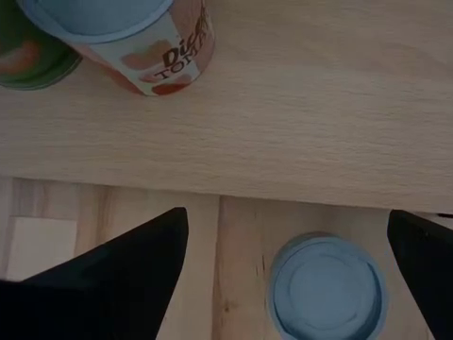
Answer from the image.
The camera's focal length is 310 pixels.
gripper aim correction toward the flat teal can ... Right 0.024 metres, down 0.067 metres.
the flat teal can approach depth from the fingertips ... 0.046 metres.
